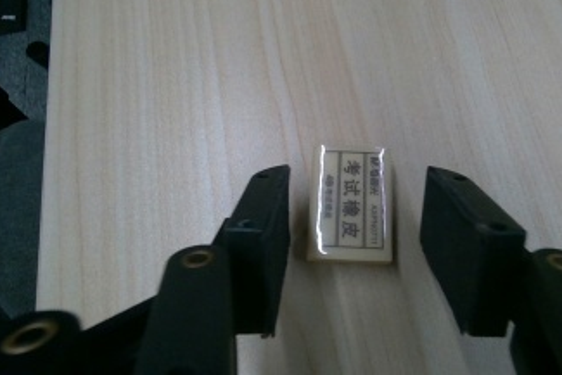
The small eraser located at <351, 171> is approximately 0.02 metres in width.
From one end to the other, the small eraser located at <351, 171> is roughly 0.03 metres.
